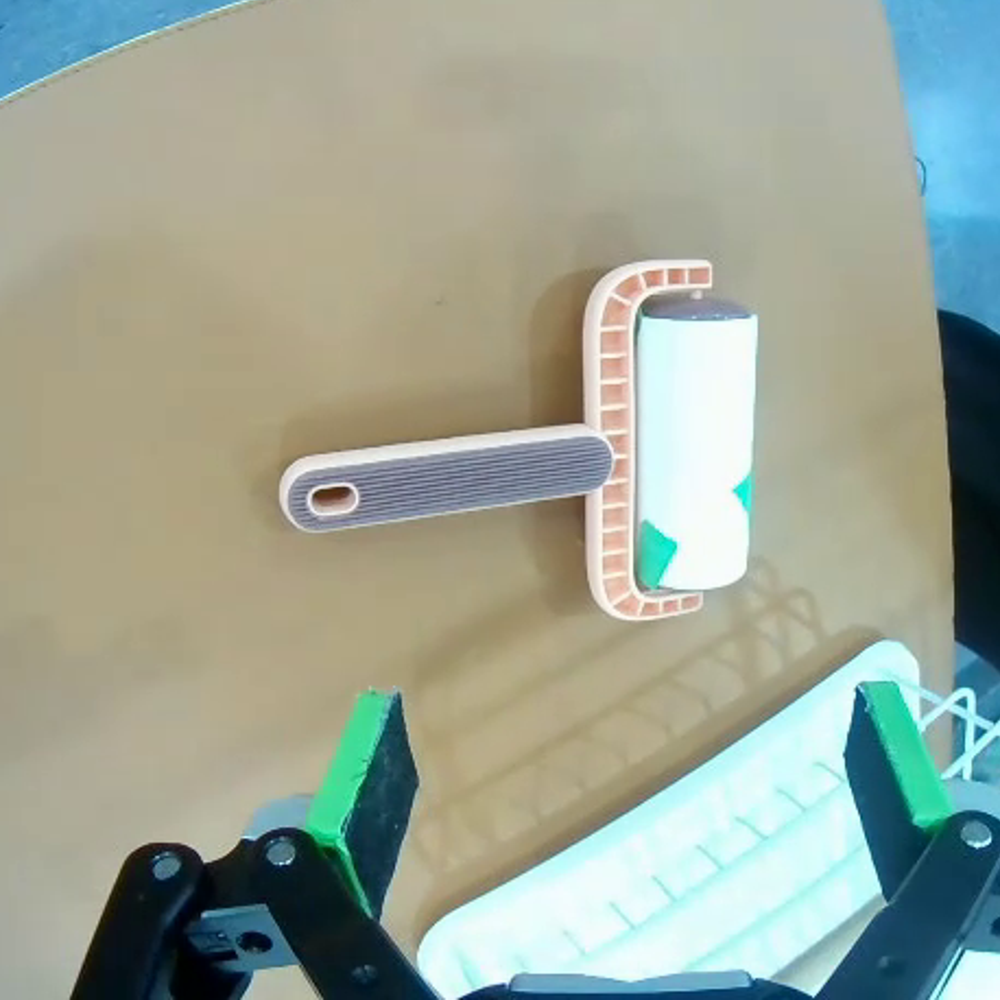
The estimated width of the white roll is 4.0 centimetres.
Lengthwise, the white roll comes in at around 10.3 centimetres.
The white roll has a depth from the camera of 25.0 centimetres.
